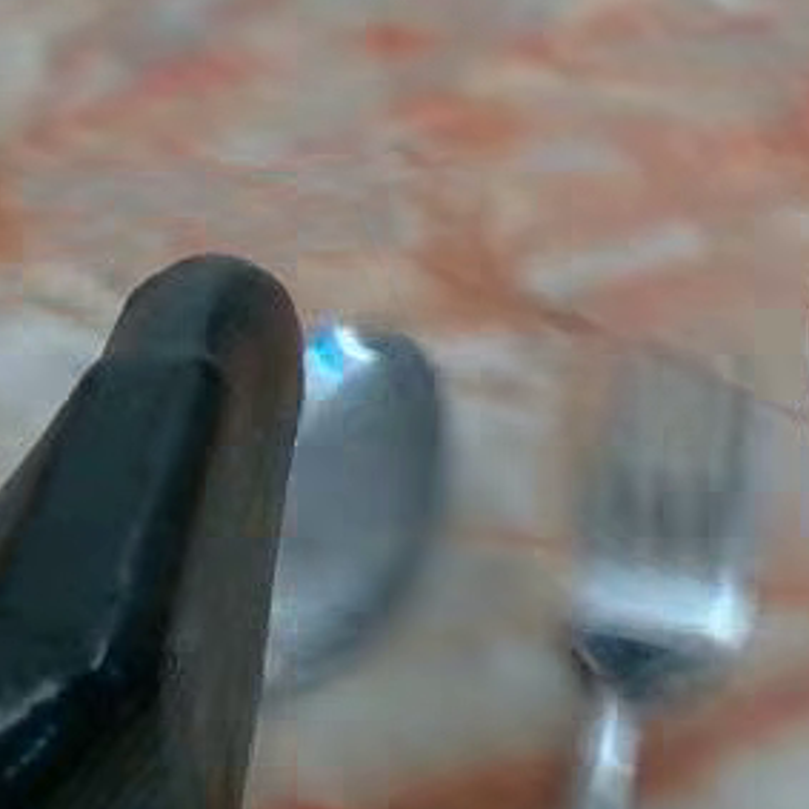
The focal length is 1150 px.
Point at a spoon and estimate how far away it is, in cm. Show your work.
Position in the image: (347, 495)
Edges: (343, 662), (387, 333)
Span in the image = √((387 - 343)² + (662 - 333)²) = 332 px
Real span ≈ 5.2 cm
Distance from the camera = focal length × real span / span in the image = 1150 × 5.2 / 332 = 18.0 cm
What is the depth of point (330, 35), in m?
0.330
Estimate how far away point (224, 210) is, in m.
0.271
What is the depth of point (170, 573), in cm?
6.0
